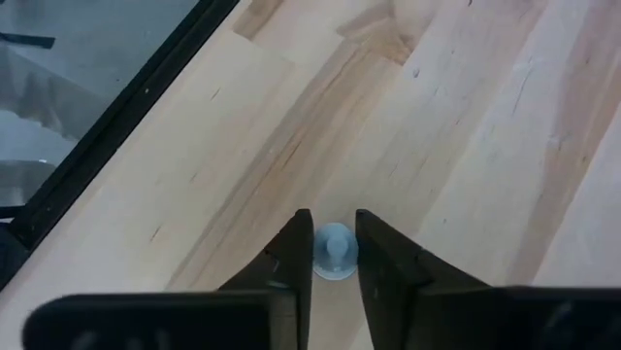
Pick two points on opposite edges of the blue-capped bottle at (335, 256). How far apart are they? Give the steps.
Actual size ≈ 1.9 cm
Edges: (335, 223), (335, 280)
Apparent size = 280 - 223 = 57 px
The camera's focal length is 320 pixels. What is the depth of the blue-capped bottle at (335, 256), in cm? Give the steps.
Depth = focal length × actual size / apparent size = 320 × 1.9 / 57 = 10.7 cm
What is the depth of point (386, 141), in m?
0.14
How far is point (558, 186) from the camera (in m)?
0.13
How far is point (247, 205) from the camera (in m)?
0.14
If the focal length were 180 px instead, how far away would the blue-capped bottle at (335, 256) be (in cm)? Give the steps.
Depth = focal length × actual size / apparent size = 180 × 1.9 / 57 = 6.0 cm
